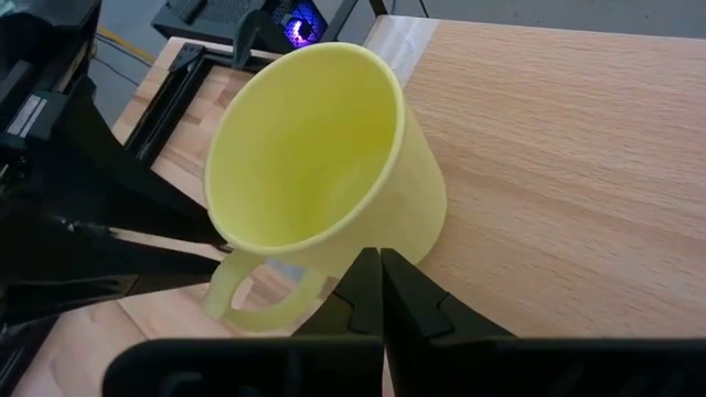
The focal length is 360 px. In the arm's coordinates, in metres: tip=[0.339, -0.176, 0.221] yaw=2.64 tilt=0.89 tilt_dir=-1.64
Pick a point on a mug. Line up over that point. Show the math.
Mug: at (320, 175)
Going straight down, the gripper lands at: (448, 303)
Offset right in the image ≈ -0.053 m
Offset up in the image ≈ 0.066 m
Image right, in the arm's axes = (cos(yaw), sin(yaw)) = (cos(2.64), sin(2.64)) = (-0.877, 0.481)
Image up, in the arm's axes = (-sin(yaw), cos(yaw)) = (-0.481, -0.877)
Move = offset right × image right + offset up × image up = -0.053 × (-0.877, 0.481) + 0.066 × (-0.481, -0.877) = (0.015, -0.083) m
Goal = tip + move = (0.339, -0.176) + (0.015, -0.083) = (0.354, -0.259) m
Length of the move = √(0.015² + (-0.083)²) = 0.084 m
Lined up to begin with (within 0.02 m)? 0.084 ≥ 0.02, so no
